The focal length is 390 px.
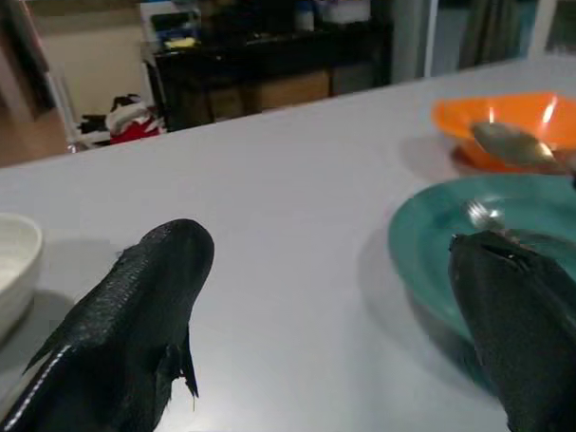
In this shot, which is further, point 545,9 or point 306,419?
point 545,9

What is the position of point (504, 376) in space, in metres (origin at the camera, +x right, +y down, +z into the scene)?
(0.044, 0.033, 0.078)

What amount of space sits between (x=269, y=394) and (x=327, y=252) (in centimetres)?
13.1

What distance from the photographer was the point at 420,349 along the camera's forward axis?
0.755 ft

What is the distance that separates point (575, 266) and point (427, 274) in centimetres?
10.6

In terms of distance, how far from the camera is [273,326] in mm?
258

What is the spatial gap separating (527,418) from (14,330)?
317 millimetres

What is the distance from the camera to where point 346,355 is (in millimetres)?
232

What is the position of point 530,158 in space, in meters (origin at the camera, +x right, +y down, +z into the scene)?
(0.166, -0.039, 0.259)

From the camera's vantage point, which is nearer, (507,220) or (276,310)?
(276,310)

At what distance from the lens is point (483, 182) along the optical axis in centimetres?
33.4

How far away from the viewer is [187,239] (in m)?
0.084

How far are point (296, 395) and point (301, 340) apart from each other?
0.038 m

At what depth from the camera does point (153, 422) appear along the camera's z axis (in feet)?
0.245

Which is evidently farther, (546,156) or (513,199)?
(513,199)

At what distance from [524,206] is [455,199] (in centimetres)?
5.7

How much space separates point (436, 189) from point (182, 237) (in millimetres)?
287

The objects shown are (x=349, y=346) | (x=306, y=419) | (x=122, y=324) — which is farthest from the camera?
(x=349, y=346)

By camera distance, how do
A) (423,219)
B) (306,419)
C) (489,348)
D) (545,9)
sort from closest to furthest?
(489,348), (306,419), (423,219), (545,9)

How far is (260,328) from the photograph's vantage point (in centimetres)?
25.7

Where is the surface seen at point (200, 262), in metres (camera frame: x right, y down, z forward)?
(-0.020, 0.011, 0.092)

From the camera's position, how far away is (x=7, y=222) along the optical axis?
296 mm

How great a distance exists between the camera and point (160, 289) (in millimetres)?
71
